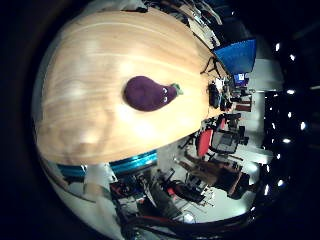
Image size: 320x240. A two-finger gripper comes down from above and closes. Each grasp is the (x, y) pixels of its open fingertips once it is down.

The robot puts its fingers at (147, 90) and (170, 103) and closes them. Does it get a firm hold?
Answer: No

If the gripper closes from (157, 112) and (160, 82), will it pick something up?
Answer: Yes

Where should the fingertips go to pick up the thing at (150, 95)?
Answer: [[158, 82], [158, 111]]

